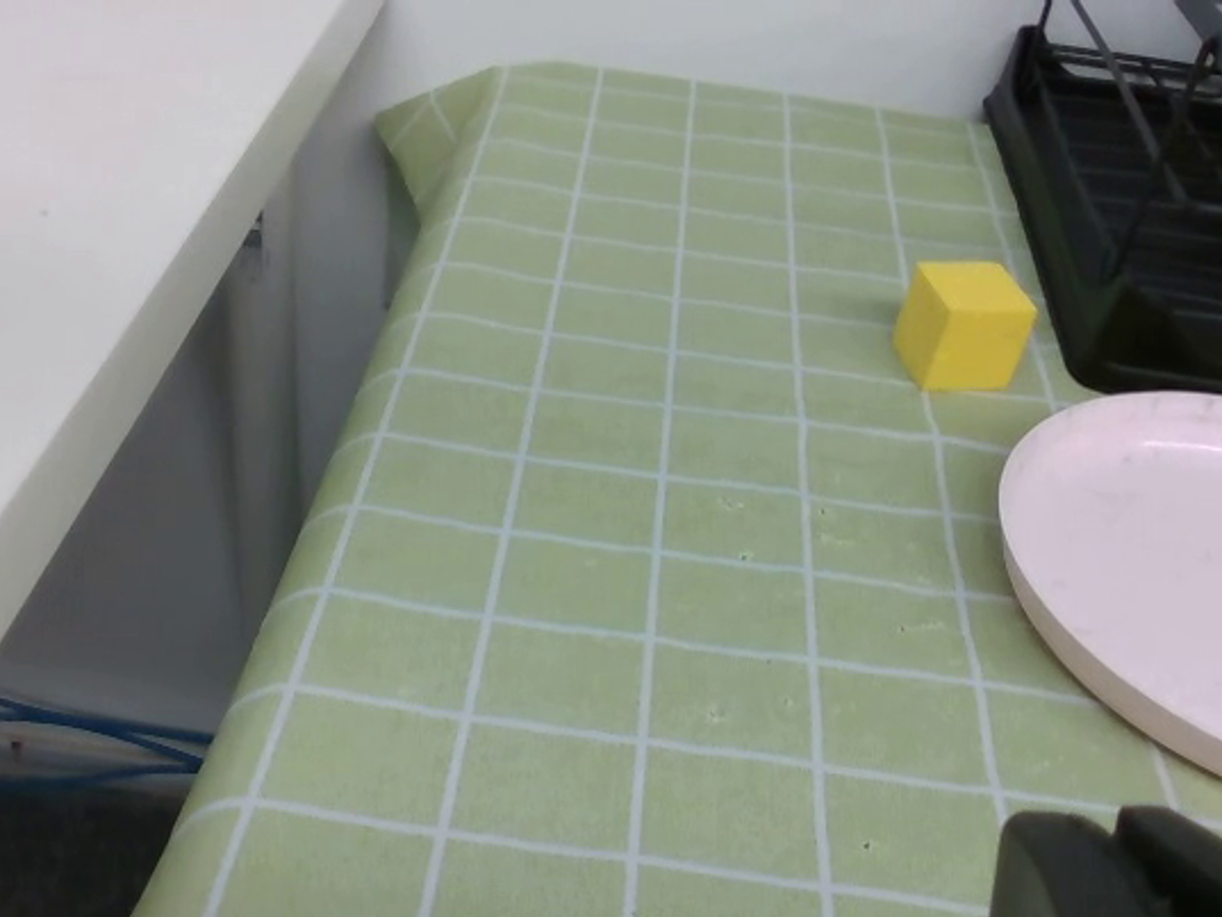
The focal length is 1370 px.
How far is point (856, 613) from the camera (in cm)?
43.4
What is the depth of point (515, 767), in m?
0.373
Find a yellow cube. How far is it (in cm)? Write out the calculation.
Location: (968, 317)
Edges: (897, 325), (1034, 325)
Size in pixels = 1034 - 897 = 137 px
Physical size: about 5.3 cm
Depth = focal length * physical size / size in pixels = 1370 * 5.3 / 137 = 53.0 cm
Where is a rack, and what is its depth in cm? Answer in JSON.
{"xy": [1163, 233], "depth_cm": 61.1}
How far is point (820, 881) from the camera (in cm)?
35.2
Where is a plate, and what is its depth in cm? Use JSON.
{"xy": [1150, 506], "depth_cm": 49.0}
